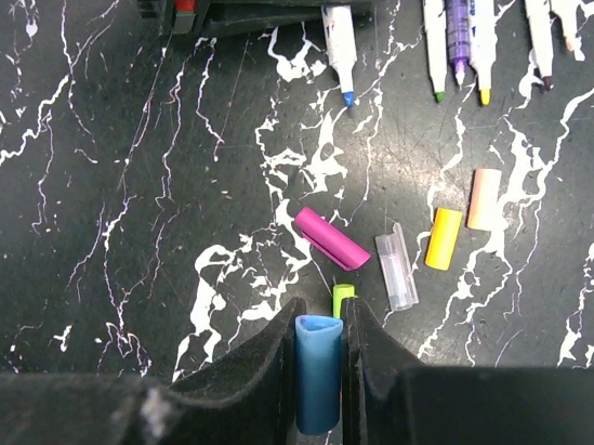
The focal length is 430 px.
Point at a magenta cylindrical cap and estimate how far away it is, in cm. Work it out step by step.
Pixel: (330, 241)
Endpoints: (296, 215), (361, 265)
Size in pixels = sqrt((361 - 296)^2 + (265 - 215)^2) = 82 px
Real size ≈ 4.1 cm
Distance from the camera = focal length * real size / size in pixels = 430 * 4.1 / 82 = 21.5 cm
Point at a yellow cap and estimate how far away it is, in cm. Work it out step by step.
Pixel: (448, 220)
Endpoints: (436, 267), (450, 209)
Size in pixels = sqrt((450 - 436)^2 + (267 - 209)^2) = 60 px
Real size ≈ 3.0 cm
Distance from the camera = focal length * real size / size in pixels = 430 * 3.0 / 60 = 21.5 cm
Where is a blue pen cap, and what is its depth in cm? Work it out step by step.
Pixel: (318, 334)
Endpoints: (319, 316), (319, 434)
Size in pixels = 434 - 316 = 118 px
Real size ≈ 3.2 cm
Distance from the camera = focal length * real size / size in pixels = 430 * 3.2 / 118 = 11.7 cm
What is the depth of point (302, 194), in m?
0.222
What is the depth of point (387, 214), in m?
0.222
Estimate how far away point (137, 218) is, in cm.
22.7
